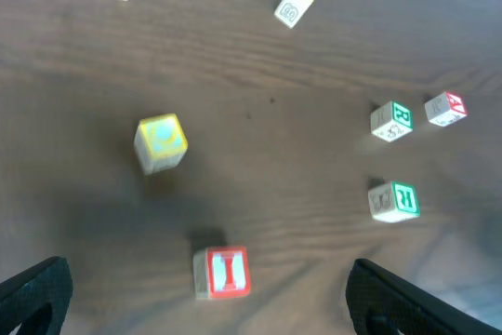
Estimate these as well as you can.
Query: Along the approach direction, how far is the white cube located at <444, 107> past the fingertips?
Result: 12.0 in
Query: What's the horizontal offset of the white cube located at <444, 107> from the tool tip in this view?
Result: 12.0 in to the right
